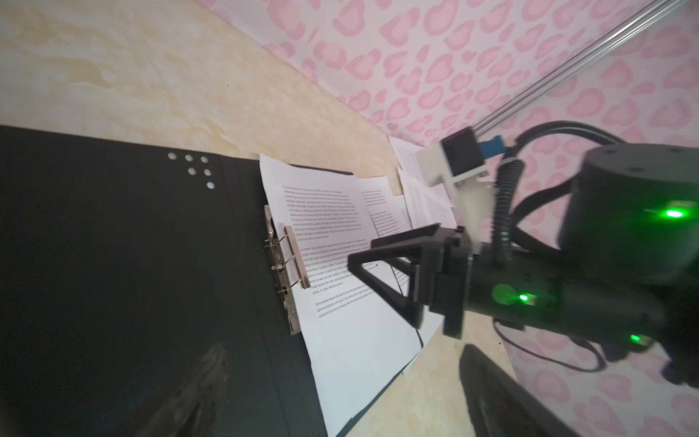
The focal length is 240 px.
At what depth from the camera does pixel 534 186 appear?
2.300 feet

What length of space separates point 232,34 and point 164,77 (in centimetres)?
17.7

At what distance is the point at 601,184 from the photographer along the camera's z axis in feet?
0.44

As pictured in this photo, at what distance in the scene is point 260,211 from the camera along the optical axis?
0.29m

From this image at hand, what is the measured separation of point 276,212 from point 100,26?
9.86 inches

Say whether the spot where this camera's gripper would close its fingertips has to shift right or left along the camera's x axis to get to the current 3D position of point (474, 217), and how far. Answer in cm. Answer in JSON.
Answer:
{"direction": "right", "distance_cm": 11.1}

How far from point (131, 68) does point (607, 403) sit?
102.1 centimetres

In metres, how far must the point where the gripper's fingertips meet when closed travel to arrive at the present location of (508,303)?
0.15

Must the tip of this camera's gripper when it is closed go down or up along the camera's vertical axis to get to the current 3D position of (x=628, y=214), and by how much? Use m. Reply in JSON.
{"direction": "up", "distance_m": 0.053}

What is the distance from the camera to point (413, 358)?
14.58 inches

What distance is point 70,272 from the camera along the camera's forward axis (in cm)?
16.3

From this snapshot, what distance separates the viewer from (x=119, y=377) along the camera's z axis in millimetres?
159

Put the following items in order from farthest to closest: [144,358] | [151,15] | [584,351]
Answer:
[584,351] → [151,15] → [144,358]

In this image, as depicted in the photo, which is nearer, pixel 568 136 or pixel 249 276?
pixel 249 276

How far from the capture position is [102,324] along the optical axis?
16.3 centimetres

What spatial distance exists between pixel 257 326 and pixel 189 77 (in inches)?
11.39

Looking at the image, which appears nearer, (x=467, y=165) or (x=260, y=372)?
(x=467, y=165)

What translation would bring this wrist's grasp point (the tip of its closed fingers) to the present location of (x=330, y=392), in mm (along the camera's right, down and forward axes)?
(-9, 119, 161)

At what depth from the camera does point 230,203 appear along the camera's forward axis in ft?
0.87

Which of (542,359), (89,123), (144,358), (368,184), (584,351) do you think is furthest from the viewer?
(542,359)

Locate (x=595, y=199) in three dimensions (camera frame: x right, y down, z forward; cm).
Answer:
(14.4, -1.0, 13.8)

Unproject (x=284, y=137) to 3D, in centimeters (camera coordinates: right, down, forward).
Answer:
(-8.6, -11.8, 38.0)

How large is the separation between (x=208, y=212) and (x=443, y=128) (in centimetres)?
76.2

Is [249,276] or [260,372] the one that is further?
[249,276]

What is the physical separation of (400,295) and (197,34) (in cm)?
41.6

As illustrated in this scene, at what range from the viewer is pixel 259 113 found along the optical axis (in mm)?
361

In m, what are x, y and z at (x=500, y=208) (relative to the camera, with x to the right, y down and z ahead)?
(0.112, -0.006, 0.171)
